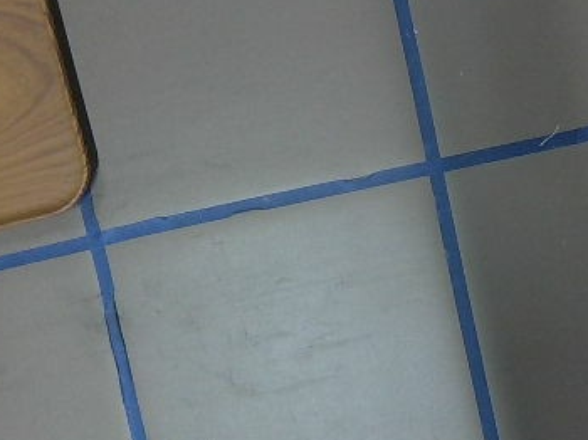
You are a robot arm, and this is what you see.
Q: How far is point (335,235) from where the picture was taken, in millimeters?
A: approximately 537 mm
Q: What distance is point (279,321) from the camera at, in millimeters?
A: approximately 548 mm
Q: Give me the direct distance from point (568,289) to point (116,81). Measure in millimeters.
A: approximately 341 mm
Q: How far from the camera would you say point (553,277) is, in millimeters?
A: approximately 517 mm
Q: Distance of point (333,69) relative to point (407,188), in millimeters?
A: approximately 96 mm
Q: Distance of point (333,69) from the lens, in millimeters?
A: approximately 527 mm
Q: How far are point (553,277) and point (279,321) from each other, in millimeters?
A: approximately 191 mm
